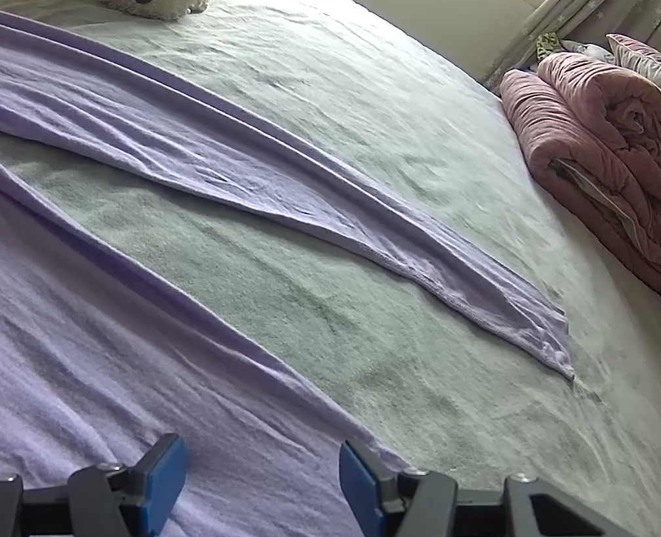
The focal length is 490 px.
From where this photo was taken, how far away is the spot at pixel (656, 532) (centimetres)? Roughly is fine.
29
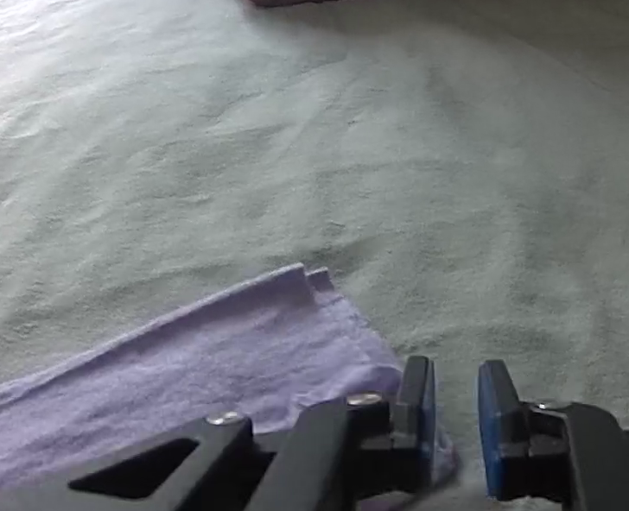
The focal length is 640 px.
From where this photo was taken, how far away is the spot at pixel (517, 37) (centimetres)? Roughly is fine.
45
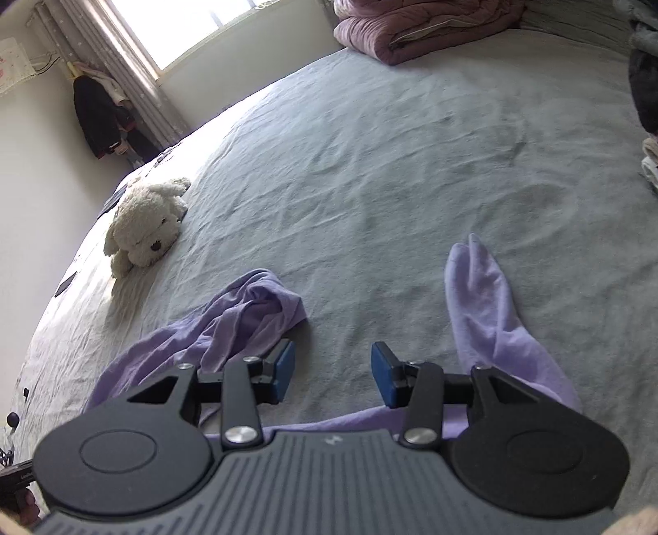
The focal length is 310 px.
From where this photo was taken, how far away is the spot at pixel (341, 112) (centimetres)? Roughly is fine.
52
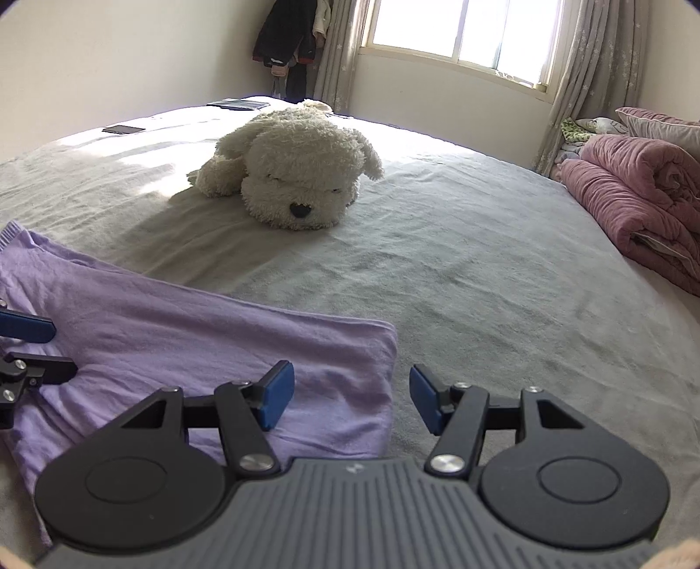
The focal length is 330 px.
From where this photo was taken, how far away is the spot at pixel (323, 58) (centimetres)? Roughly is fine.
190
